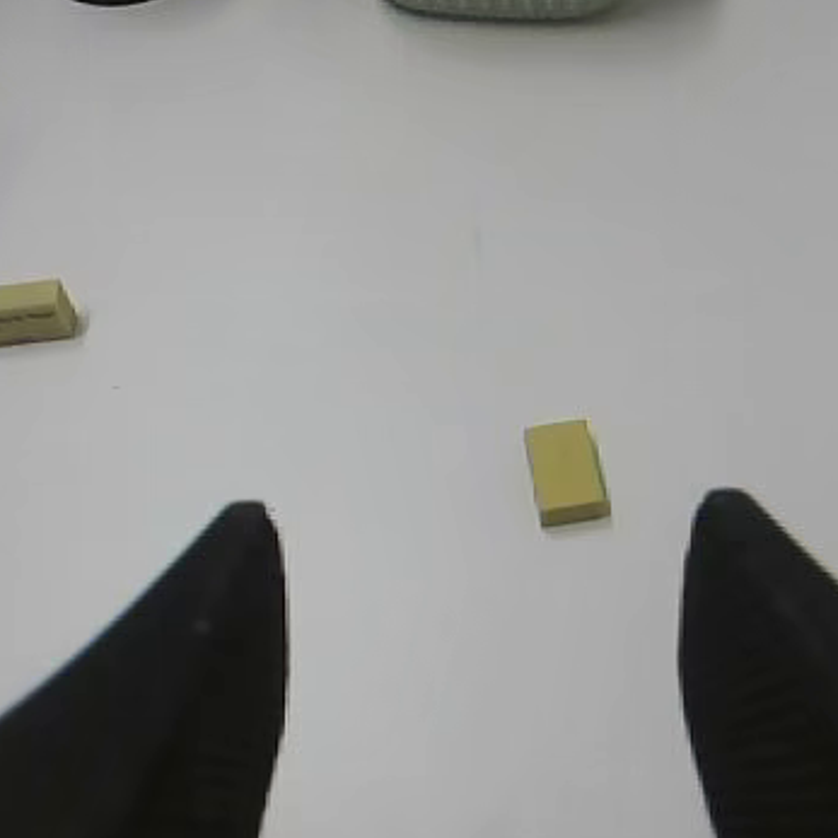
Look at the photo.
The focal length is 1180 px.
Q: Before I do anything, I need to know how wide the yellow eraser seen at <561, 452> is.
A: about 2.2 centimetres
